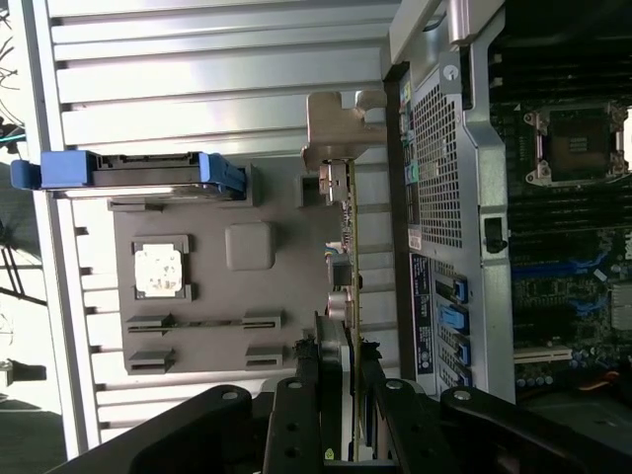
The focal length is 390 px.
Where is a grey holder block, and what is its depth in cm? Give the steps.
Location: (145, 362)
Endpoints: (128, 363), (173, 361)
Apparent size = sqrt((173 - 128)**2 + (363 - 361)**2) = 45 px
Physical size ~ 4.0 cm
Distance = focal length * physical size / apparent size = 390 * 4.0 / 45 = 34.7 cm
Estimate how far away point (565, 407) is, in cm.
35.1
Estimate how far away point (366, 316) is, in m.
0.391
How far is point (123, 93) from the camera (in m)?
0.373
